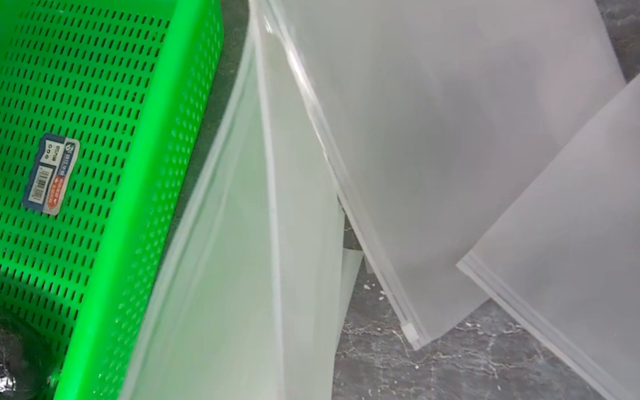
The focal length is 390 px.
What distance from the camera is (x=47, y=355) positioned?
0.750 ft

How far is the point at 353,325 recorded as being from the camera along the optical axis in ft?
0.778

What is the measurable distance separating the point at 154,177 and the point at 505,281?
0.184 meters

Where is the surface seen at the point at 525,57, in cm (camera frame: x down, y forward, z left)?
(-6.9, 22.6, -10.8)

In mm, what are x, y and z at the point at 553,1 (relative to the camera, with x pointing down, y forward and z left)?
(-96, 231, -123)

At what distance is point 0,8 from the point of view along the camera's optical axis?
0.314 metres

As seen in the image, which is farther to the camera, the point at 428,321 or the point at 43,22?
the point at 43,22

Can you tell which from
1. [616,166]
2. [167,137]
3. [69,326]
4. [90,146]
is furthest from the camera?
[90,146]

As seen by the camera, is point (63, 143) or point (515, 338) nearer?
point (515, 338)

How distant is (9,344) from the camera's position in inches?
8.27

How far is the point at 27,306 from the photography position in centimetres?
25.4

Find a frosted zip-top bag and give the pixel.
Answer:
(215,301)

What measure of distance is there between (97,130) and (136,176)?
15.1cm

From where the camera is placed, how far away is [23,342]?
21.6 centimetres

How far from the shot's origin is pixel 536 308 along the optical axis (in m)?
0.206

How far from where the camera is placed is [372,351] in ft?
0.762

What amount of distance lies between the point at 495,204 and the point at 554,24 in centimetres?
9.3

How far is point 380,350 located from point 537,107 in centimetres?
15.5
